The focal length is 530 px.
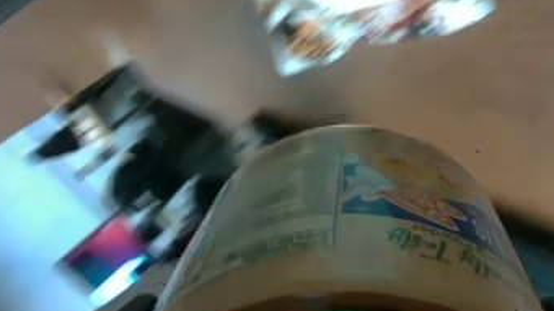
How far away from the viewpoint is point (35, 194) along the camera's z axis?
11.830 ft

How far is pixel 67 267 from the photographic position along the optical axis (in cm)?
328.6

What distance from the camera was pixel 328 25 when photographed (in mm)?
278

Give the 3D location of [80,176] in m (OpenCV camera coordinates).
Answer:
(-1.259, 0.132, 3.733)

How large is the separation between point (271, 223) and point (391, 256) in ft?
0.068

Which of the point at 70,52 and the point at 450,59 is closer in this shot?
the point at 450,59

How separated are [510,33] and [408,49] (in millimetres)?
73

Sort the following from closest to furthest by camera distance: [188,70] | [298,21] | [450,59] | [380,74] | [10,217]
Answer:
[450,59]
[298,21]
[380,74]
[188,70]
[10,217]

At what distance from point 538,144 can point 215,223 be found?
0.213 metres

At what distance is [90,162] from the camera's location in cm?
375.1

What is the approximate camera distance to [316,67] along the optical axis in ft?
1.280

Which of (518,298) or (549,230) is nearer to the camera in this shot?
(518,298)

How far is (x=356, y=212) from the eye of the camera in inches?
3.17

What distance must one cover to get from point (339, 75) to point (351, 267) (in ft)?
1.021

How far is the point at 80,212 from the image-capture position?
3.743 meters

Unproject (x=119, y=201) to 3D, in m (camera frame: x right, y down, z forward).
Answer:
(-0.905, 0.264, 3.334)

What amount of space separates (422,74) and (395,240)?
233mm

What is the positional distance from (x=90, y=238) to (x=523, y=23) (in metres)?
3.194

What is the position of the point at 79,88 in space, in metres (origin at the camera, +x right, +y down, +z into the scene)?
(-0.309, -0.108, 0.900)

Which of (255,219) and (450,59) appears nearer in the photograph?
(255,219)

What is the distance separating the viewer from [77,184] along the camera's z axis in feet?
12.208

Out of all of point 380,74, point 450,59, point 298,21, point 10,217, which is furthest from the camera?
point 10,217

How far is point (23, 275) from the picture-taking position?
3660 mm
